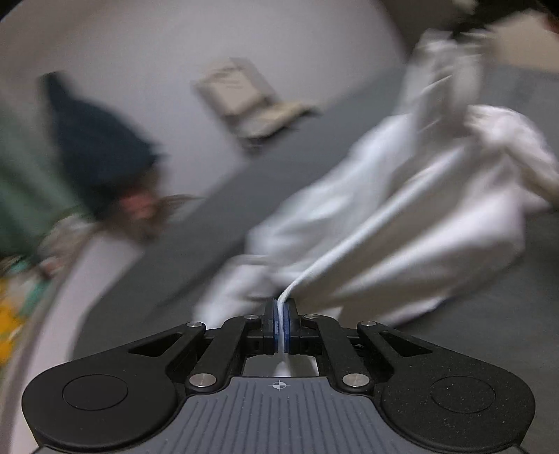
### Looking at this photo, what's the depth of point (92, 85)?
1.198 metres

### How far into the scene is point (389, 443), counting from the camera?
0.040 metres

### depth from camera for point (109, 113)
1.132 metres

